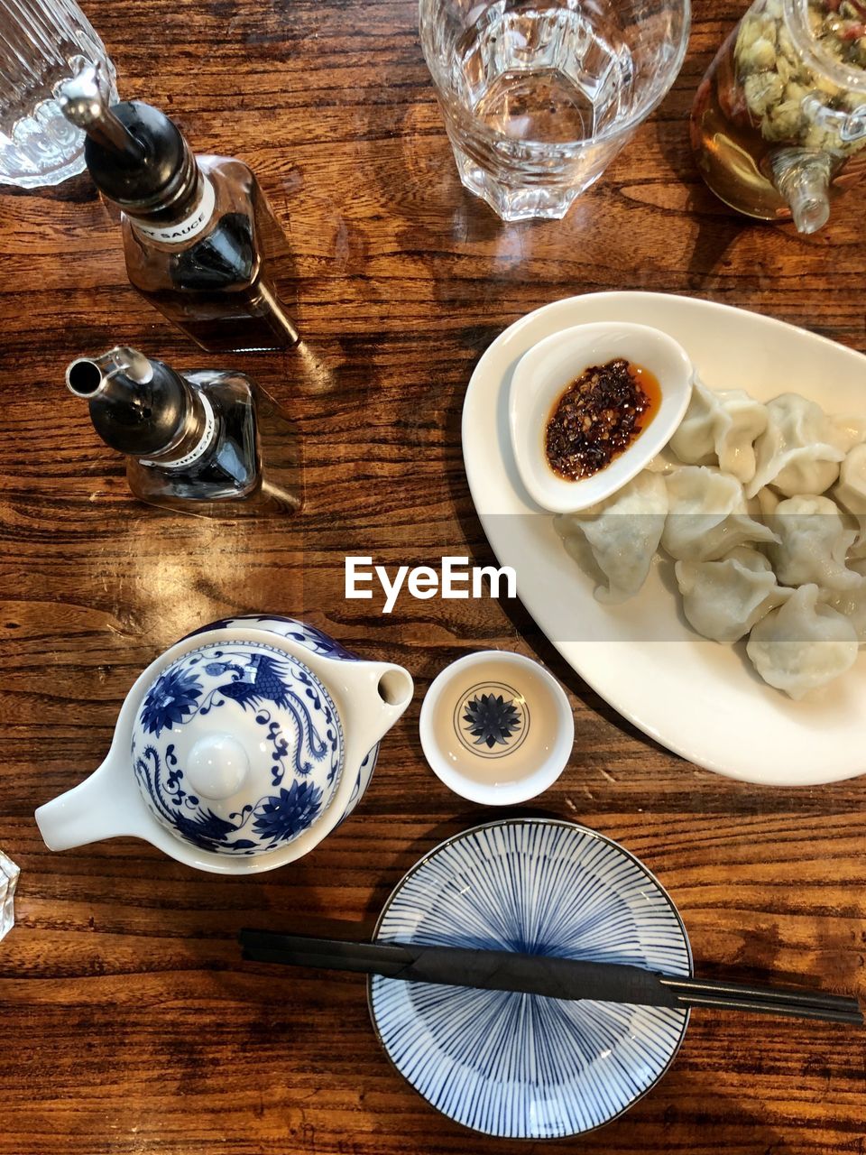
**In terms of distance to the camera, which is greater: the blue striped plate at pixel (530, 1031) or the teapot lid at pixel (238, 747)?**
The farther one is the blue striped plate.

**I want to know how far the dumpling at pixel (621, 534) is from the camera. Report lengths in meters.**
0.438 m.

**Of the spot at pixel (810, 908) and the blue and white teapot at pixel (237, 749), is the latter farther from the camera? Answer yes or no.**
no

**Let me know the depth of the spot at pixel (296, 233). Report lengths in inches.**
It's roughly 18.8 in from the lens.

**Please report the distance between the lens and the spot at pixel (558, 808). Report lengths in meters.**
It's about 0.457 m away.

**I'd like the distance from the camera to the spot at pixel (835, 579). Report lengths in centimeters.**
Roughly 44.5 cm from the viewpoint.

